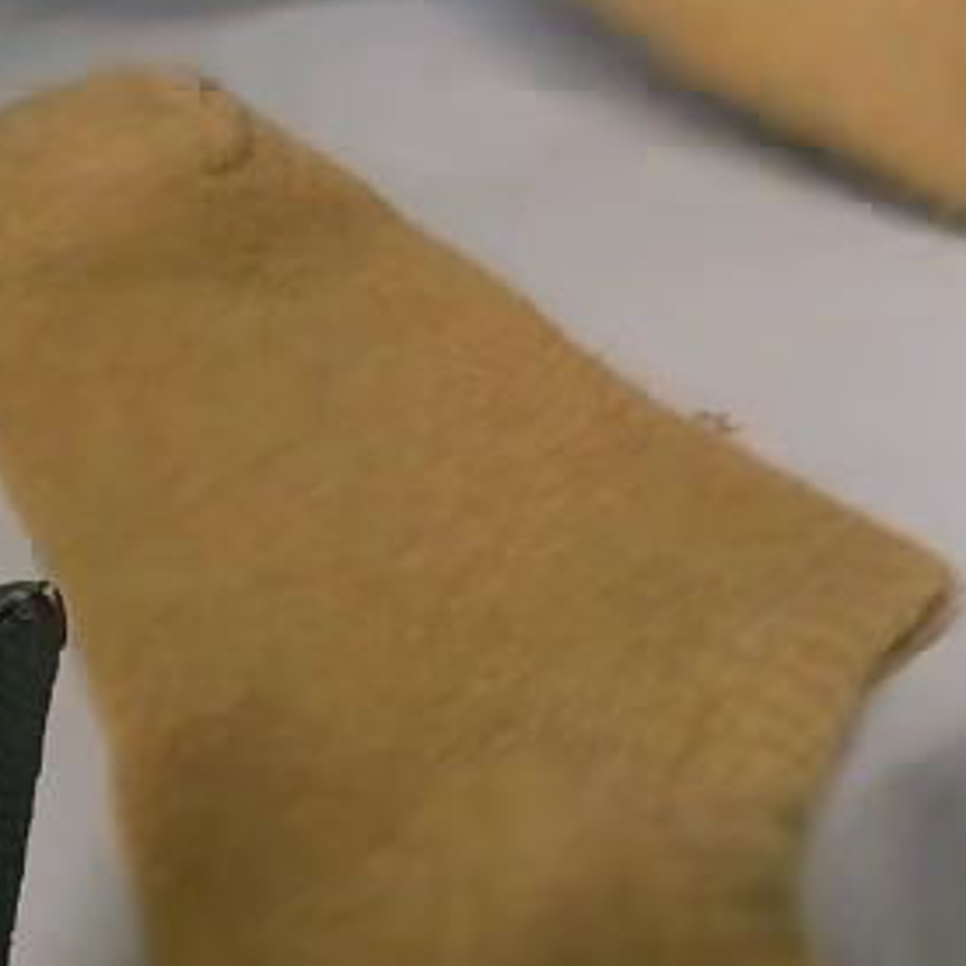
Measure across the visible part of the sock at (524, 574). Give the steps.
Real size ≈ 8.2 cm
Edges: (103, 720), (792, 483)
Size in the image = sqrt((792 - 103)^2 + (720 - 483)^2) = 729 px
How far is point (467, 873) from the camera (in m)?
0.12
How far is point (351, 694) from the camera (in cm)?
13.9
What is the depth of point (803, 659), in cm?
13.9
